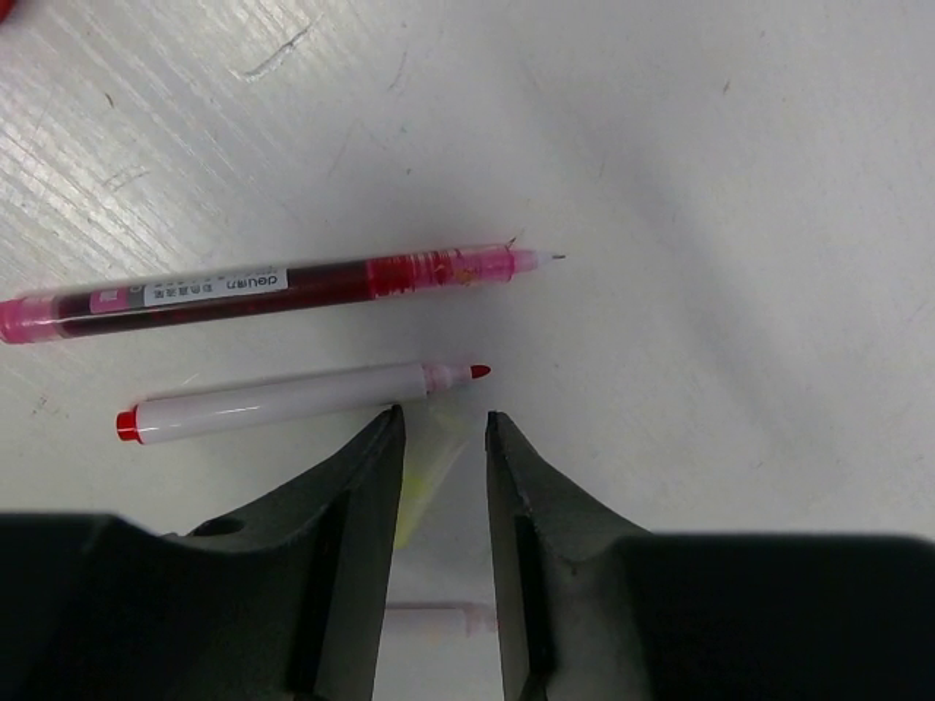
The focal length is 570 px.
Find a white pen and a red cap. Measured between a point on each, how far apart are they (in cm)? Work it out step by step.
White pen: pixel (190, 415), depth ~ 13.8 cm
Red cap: pixel (127, 431), depth ~ 13.5 cm
Difference in the image plane ~ 1.4 cm
Depth difference = 13.8 - 13.5 = 0.3 cm
Distance = sqrt(difference in the image plane**2 + depth difference**2) = sqrt(1.4**2 + 0.3**2) = 1.4 cm
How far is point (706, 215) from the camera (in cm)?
15.0
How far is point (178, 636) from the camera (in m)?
0.04
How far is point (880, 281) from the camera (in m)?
0.17
